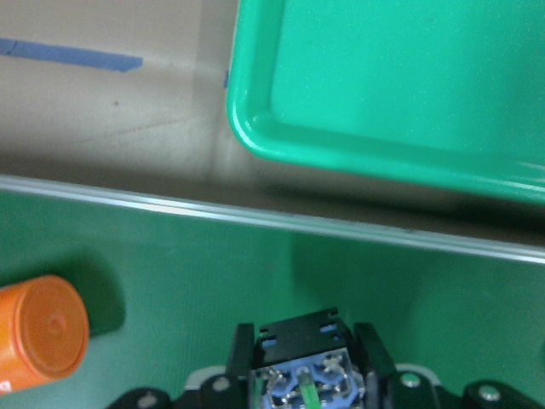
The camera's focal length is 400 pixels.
nearer the camera? the spot at (401, 364) or the spot at (500, 50)
=> The spot at (401, 364)
nearer the camera? the spot at (226, 244) or the spot at (407, 102)
=> The spot at (226, 244)
nearer the camera? the spot at (211, 181) or the spot at (90, 308)
=> The spot at (90, 308)
i need the depth for the spot at (74, 103)
=> Approx. 0.246m
